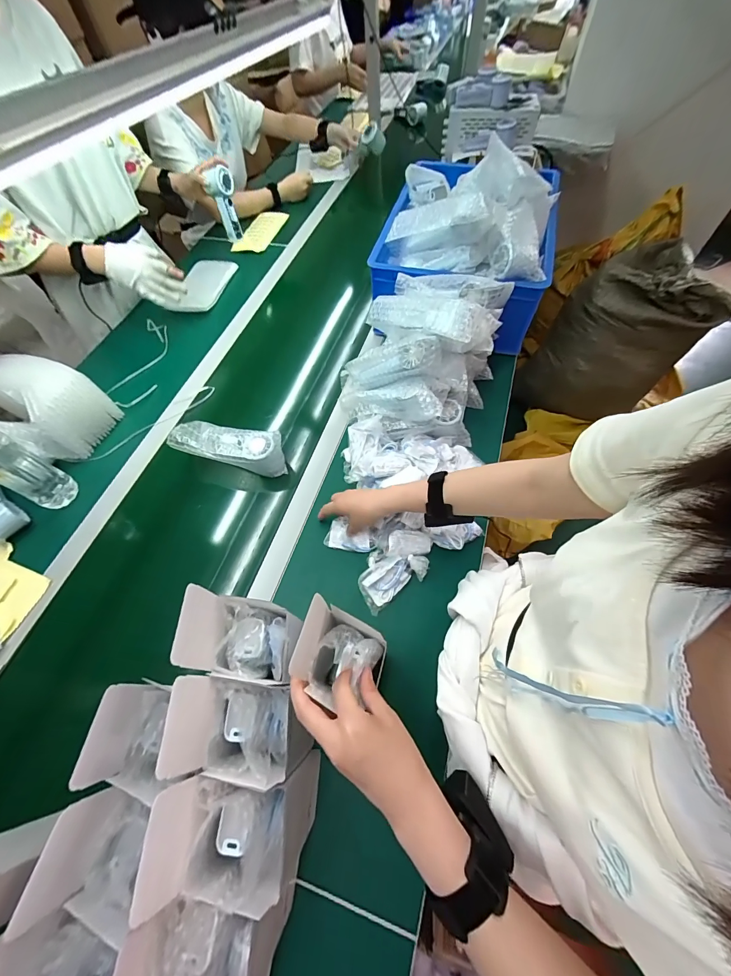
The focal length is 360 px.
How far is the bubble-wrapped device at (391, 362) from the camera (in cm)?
64.0
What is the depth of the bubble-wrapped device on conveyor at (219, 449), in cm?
66.3
